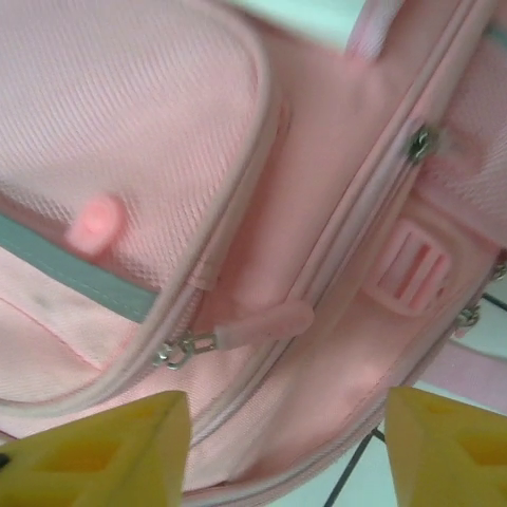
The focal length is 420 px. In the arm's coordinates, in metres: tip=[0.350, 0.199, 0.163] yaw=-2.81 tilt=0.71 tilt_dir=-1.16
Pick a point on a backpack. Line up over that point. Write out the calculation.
Backpack: at (219, 206)
Where the gripper would land: (292, 403)
Error right in the image ≈ -0.020 m
Error up in the image ≈ 0.056 m
Image right, in the arm's axes = (cos(yaw), sin(yaw)) = (cos(-2.81), sin(-2.81)) = (-0.946, -0.326)
Image up, in the arm's axes = (-sin(yaw), cos(yaw)) = (0.326, -0.946)
Move = error right × image right + error up × image up = -0.020 × (-0.946, -0.326) + 0.056 × (0.326, -0.946) = (0.037, -0.046) m
Goal = tip + move = (0.350, 0.199) + (0.037, -0.046) = (0.387, 0.153) m
Length of the move = √(0.037² + (-0.046)²) = 0.059 m
Lined up before moving (within 0.02 m)? 0.059 ≥ 0.02, so no
